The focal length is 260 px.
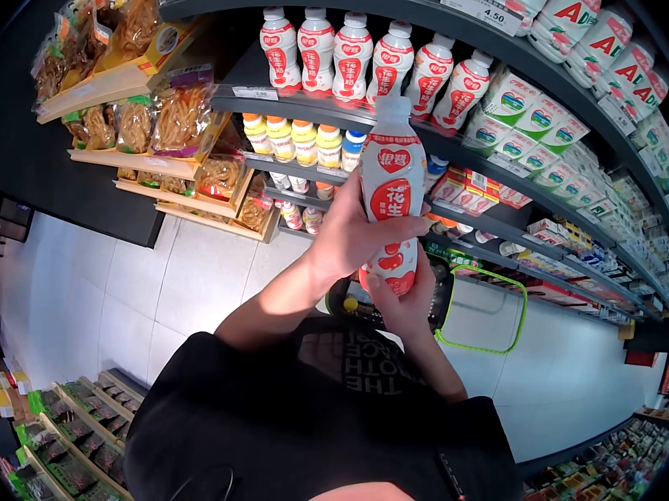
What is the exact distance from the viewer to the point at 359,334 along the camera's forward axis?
0.374m

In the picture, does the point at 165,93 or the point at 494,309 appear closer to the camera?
the point at 165,93

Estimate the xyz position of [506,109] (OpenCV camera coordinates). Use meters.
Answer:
(0.285, -0.234, 0.305)

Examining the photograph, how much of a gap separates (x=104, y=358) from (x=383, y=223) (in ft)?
6.602

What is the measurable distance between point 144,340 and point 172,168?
4.119ft

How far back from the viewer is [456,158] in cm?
51.7

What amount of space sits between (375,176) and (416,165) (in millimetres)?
39

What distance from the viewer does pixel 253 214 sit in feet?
4.154

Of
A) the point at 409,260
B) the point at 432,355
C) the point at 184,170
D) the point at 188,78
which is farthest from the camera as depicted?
the point at 184,170

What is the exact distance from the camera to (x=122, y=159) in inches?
20.35

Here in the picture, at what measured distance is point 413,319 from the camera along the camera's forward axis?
27.7 centimetres

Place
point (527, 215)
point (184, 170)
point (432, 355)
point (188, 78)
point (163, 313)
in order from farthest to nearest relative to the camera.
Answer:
1. point (163, 313)
2. point (527, 215)
3. point (184, 170)
4. point (188, 78)
5. point (432, 355)

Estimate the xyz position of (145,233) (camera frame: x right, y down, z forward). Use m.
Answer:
(-1.111, -0.104, 1.214)

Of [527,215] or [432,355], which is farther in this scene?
[527,215]

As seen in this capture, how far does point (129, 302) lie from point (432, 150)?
69.89 inches

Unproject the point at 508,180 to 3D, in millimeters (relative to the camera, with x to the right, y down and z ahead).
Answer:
(402, -162, 479)

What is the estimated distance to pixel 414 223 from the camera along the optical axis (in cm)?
23.1

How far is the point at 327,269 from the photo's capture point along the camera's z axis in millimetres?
256

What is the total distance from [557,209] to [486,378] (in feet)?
4.072

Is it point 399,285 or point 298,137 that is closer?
point 399,285

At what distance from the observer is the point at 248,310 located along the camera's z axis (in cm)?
31.1

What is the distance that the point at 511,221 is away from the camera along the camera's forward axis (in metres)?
0.688

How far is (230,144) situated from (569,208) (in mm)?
1067
